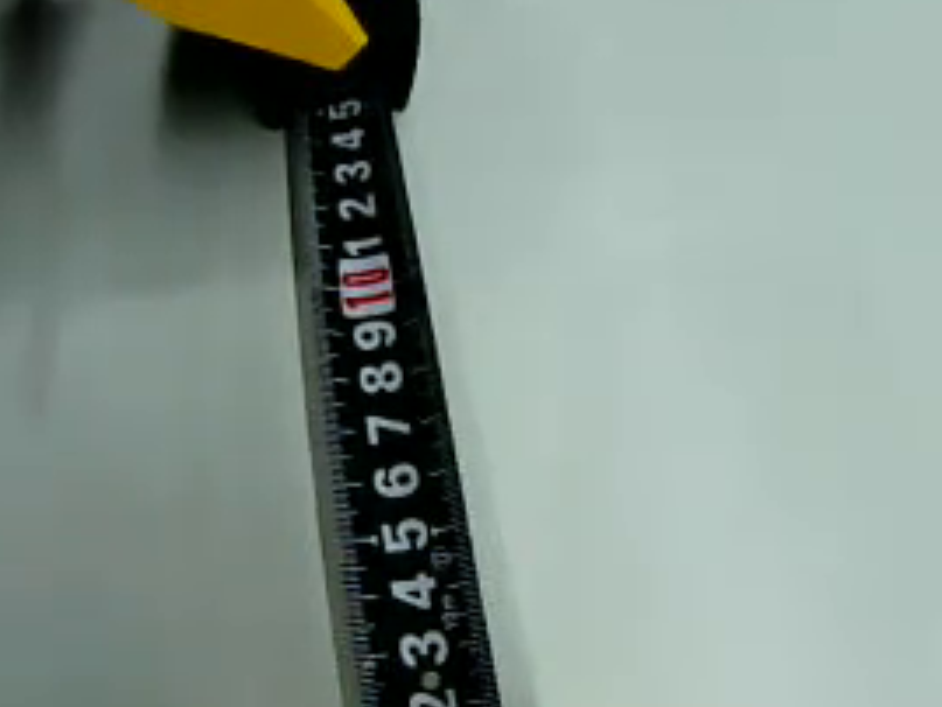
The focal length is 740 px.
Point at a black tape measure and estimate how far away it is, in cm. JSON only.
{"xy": [393, 512], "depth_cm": 12.2}
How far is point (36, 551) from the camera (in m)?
0.139
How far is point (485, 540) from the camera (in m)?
0.141
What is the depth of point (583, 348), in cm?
15.4
